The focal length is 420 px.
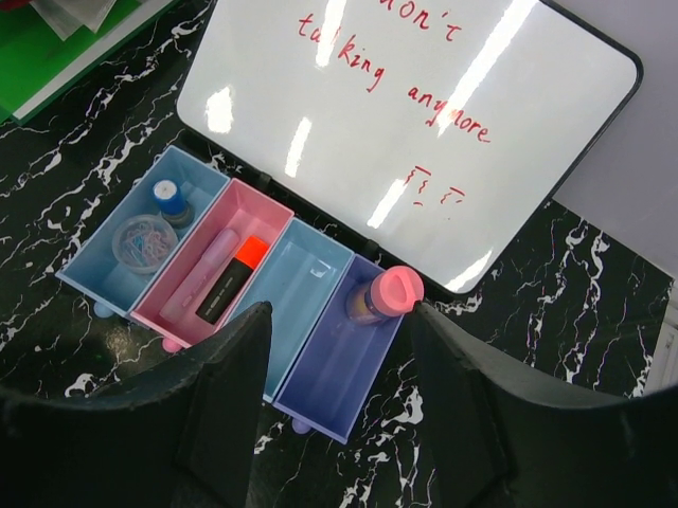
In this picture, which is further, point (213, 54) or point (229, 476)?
point (213, 54)

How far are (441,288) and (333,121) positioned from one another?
22.6 centimetres

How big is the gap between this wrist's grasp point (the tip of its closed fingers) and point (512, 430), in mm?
91

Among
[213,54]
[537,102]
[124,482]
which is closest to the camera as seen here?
[124,482]

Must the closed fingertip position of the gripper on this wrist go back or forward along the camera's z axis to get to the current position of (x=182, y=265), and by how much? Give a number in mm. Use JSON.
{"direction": "forward", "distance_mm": 272}

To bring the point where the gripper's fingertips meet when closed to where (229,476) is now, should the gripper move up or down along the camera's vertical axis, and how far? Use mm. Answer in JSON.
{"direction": "down", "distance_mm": 33}

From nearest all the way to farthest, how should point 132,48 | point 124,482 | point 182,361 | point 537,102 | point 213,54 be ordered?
point 124,482, point 182,361, point 537,102, point 213,54, point 132,48

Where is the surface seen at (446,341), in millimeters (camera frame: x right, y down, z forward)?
(26, 21, 105)

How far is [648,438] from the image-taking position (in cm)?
3.9

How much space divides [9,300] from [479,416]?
0.50 meters

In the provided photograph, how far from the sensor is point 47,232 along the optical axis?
44.6 centimetres

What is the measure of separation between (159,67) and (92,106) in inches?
3.83

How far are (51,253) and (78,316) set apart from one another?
0.255 ft

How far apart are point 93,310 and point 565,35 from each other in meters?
0.55

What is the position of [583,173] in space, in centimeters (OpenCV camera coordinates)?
(30.9, -11.0, 52.9)

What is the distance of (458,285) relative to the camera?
0.48 metres

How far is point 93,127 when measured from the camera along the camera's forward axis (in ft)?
1.61

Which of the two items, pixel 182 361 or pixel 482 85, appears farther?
pixel 482 85

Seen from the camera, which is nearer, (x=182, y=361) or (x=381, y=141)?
(x=182, y=361)

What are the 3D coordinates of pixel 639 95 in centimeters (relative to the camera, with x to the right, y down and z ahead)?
(30.2, -16.6, 41.9)

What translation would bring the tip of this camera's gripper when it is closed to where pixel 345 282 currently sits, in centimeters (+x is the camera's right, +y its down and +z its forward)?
(0.5, 0.8, 32.7)

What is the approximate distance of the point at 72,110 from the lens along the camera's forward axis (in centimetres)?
49.1

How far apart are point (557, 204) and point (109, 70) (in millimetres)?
624

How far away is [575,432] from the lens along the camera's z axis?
0.05 m

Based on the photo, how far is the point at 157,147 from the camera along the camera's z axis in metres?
0.50

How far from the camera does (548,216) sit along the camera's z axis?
57.8 centimetres

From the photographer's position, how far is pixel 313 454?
0.43 meters
